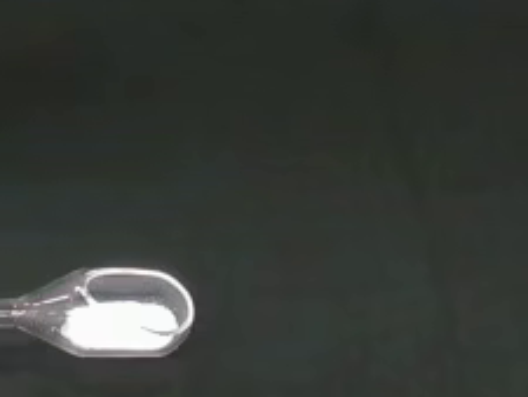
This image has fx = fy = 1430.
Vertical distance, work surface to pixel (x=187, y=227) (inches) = 0
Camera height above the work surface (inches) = 18
